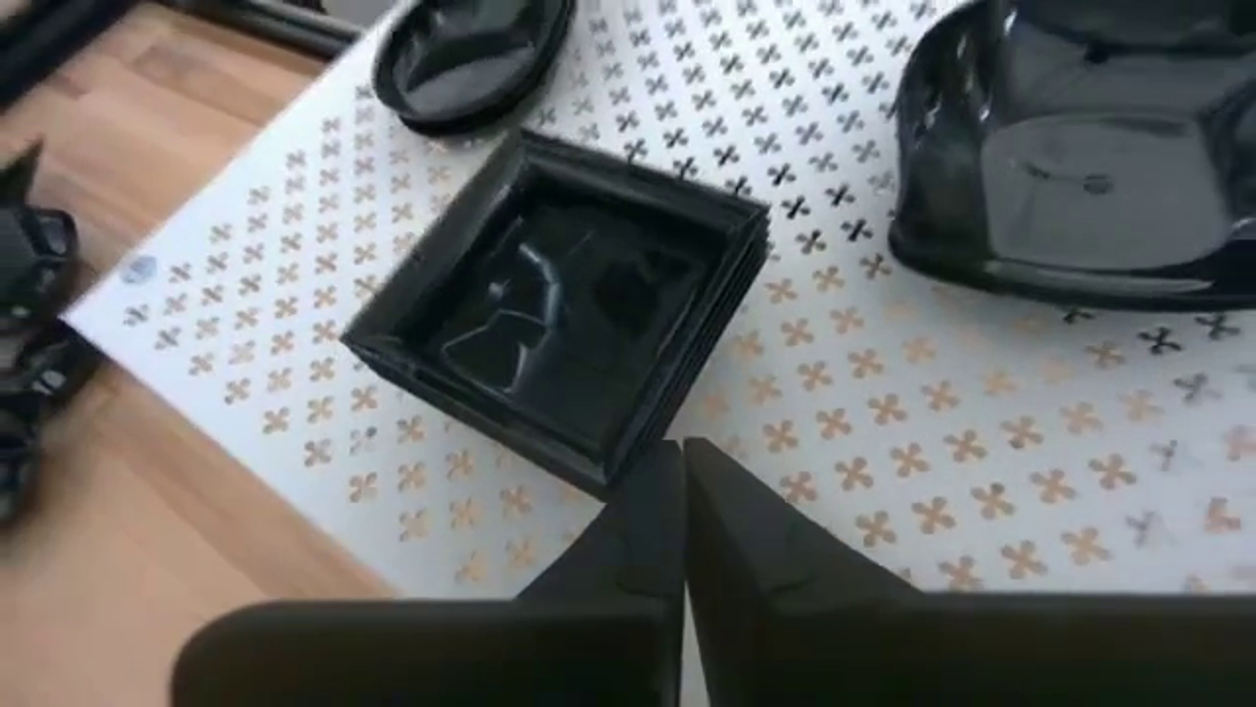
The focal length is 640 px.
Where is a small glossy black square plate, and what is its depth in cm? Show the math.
Position in the image: (542, 323)
Edges: (478, 428), (632, 165)
Size in the image = sqrt((632 - 478)^2 + (428 - 165)^2) = 305 px
True size: about 6.1 cm
Distance = focal length * true size / size in the image = 640 * 6.1 / 305 = 12.8 cm
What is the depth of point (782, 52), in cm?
18.5
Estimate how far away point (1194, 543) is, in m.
0.11
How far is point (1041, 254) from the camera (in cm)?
12.0
